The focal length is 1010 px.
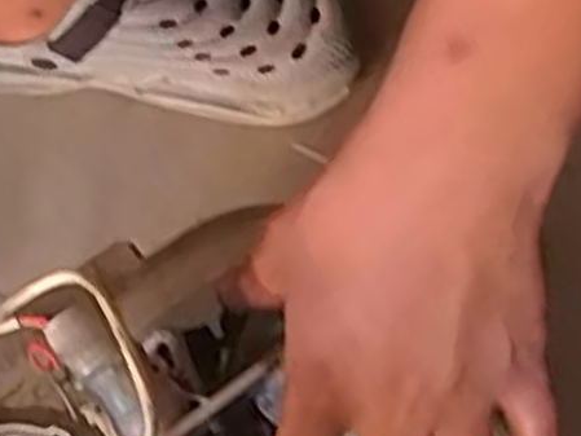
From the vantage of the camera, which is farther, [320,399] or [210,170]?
[210,170]

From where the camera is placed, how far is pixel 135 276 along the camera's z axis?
0.40m

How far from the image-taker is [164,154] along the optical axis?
63.7 centimetres

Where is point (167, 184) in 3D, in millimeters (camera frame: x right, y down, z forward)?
(-75, -20, 628)

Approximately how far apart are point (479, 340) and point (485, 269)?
0.03 metres

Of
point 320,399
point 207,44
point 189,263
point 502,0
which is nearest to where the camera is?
point 502,0

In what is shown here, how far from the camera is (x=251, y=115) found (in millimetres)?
620

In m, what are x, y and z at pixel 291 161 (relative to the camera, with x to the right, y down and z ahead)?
(0.001, -0.035, 0.632)

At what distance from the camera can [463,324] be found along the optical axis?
318mm

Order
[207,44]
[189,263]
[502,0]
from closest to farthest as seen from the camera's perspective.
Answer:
[502,0], [189,263], [207,44]

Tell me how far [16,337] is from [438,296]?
170mm

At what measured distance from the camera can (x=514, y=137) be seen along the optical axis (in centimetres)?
29.7

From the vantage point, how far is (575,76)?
0.980ft

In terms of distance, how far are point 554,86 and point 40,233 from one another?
0.40m

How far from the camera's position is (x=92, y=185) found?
0.62m

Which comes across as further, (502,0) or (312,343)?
(312,343)

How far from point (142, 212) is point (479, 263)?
0.34 meters

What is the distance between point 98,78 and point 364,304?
350 mm

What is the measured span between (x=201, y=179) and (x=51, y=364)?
0.26m

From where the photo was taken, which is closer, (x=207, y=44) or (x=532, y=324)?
(x=532, y=324)

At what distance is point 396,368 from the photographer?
319mm

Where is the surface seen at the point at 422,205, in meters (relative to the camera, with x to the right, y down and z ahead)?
(0.039, -0.004, 0.302)

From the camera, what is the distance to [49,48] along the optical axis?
0.58 meters
